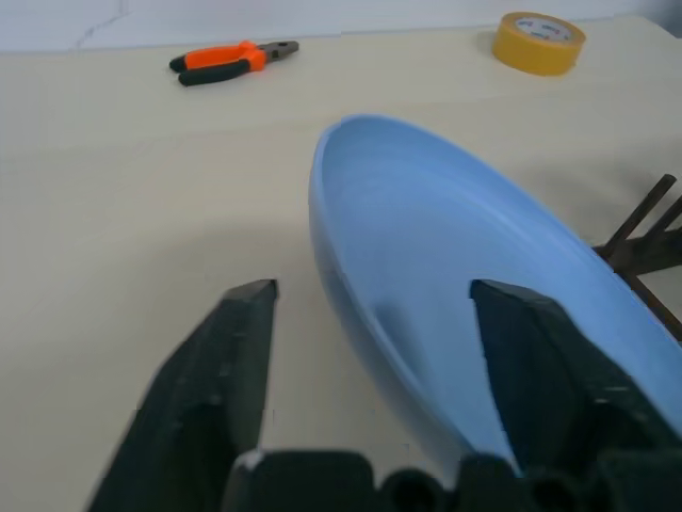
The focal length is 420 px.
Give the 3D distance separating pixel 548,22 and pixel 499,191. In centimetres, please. 45.6 centimetres
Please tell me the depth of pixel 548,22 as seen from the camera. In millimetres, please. 559 millimetres
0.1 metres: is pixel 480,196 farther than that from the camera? yep
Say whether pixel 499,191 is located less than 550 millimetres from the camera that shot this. yep
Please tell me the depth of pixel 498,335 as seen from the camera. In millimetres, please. 93 millimetres
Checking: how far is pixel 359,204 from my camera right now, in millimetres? 185 millimetres
